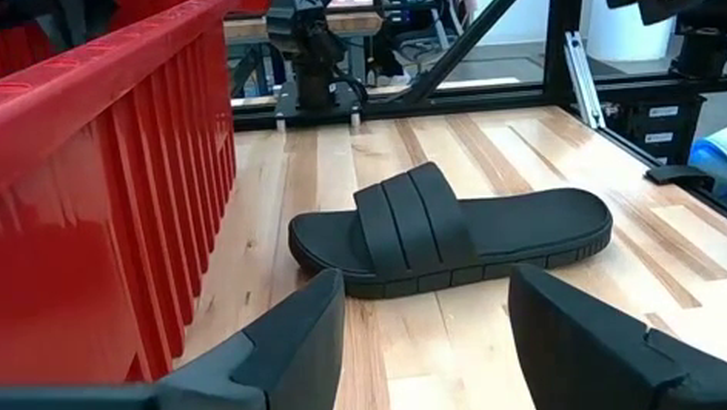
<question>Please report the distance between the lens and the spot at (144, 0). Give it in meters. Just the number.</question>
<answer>0.488</answer>
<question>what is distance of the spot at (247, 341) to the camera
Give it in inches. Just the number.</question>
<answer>2.8</answer>
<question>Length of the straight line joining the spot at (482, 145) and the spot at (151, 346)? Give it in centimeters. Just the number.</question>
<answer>47.7</answer>
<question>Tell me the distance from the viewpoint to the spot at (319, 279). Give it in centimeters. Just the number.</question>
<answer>9.7</answer>
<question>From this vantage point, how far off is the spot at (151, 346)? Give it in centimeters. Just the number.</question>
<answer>26.3</answer>
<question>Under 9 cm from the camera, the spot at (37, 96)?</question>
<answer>nope</answer>
